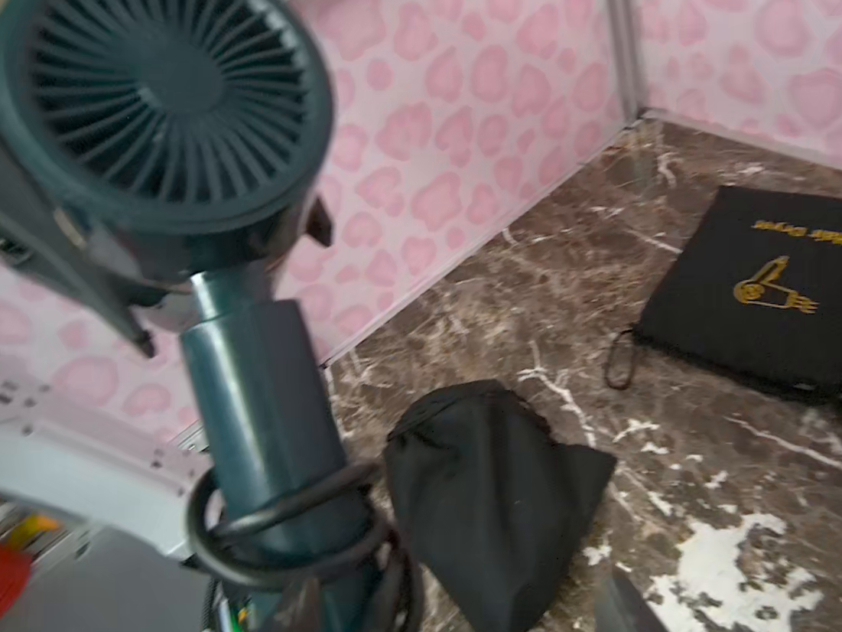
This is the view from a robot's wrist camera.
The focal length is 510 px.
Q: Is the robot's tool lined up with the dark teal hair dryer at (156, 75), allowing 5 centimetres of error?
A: no
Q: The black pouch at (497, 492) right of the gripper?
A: yes
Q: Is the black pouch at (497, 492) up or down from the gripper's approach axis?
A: For pointing at the black pouch at (497, 492), the required vertical shift in gripper coordinates is down.
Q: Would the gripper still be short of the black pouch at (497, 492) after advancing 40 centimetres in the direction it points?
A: no
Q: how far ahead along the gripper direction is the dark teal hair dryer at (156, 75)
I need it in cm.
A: Roughly 6.0 centimetres ahead of the tips.
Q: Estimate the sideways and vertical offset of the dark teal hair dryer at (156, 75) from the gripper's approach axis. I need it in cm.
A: It's 6.7 centimetres to the left and 7.9 centimetres up.
